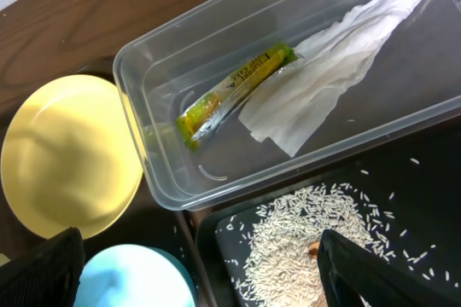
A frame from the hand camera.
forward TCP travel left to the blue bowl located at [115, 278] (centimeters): 11.4
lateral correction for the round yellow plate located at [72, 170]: left
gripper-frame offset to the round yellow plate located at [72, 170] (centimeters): 14.7 to the left; 8.3 down; 21.1 forward
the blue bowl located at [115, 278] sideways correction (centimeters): 7.7 to the left
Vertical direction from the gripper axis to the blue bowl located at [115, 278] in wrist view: down
